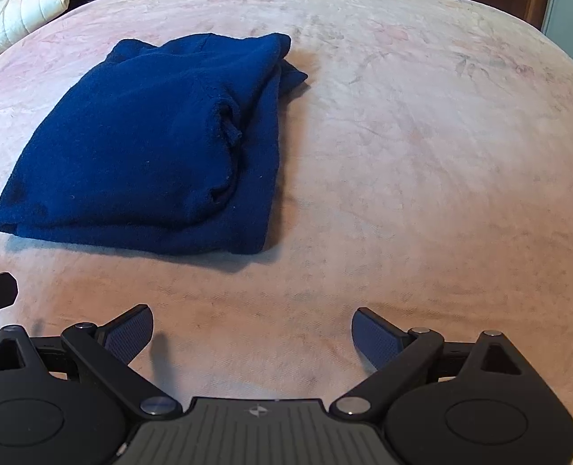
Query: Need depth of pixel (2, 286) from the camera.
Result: 126 mm
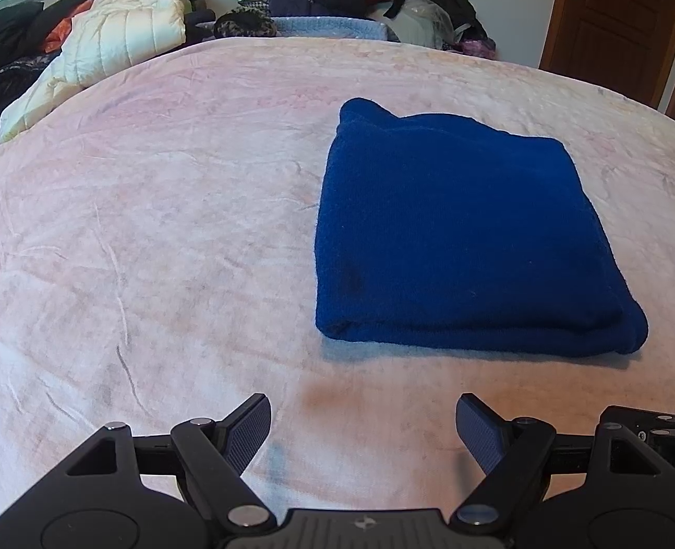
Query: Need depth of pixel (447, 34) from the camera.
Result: 1703 mm
